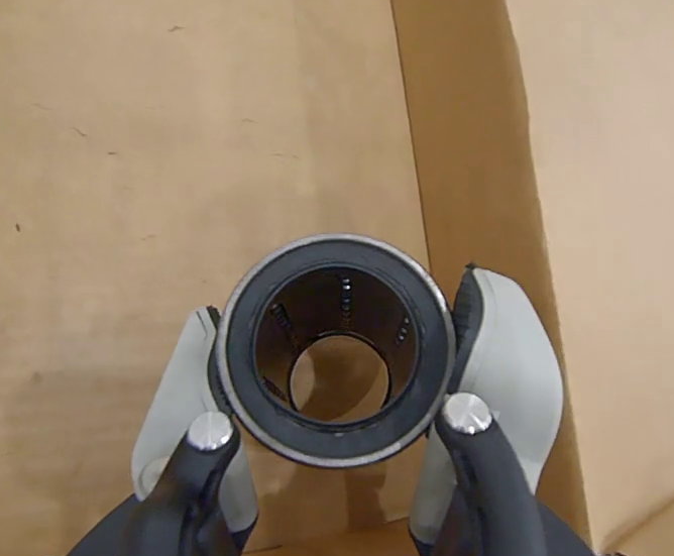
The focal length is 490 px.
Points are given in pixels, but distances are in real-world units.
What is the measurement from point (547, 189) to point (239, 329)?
97 mm

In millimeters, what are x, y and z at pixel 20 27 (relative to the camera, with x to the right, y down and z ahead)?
(-118, -93, 183)

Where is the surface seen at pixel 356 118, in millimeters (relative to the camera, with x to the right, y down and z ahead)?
(7, -65, 203)

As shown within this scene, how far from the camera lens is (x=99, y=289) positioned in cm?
17.2

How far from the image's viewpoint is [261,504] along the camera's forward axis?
167 mm

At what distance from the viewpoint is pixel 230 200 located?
186 millimetres

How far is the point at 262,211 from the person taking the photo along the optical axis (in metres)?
0.188

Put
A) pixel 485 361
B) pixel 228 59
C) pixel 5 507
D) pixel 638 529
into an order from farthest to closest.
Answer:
1. pixel 228 59
2. pixel 5 507
3. pixel 638 529
4. pixel 485 361

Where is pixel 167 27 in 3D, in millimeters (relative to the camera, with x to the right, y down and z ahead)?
(-66, -97, 194)

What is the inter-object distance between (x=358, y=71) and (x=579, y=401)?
15.5 centimetres

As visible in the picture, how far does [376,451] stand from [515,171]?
0.096 metres

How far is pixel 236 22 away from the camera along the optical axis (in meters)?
0.200

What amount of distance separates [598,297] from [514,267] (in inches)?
1.07

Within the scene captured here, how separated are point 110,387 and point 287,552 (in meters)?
0.084

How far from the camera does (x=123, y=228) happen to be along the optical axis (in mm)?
177

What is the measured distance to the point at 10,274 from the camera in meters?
0.167

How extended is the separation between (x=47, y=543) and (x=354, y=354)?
0.397 ft

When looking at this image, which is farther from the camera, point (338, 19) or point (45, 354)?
point (338, 19)

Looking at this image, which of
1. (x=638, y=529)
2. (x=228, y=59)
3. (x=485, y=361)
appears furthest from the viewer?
(x=228, y=59)

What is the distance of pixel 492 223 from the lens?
0.520 feet

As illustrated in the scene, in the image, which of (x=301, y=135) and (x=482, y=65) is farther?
(x=301, y=135)

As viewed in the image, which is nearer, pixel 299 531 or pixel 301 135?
pixel 299 531

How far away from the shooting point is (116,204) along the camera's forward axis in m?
0.178
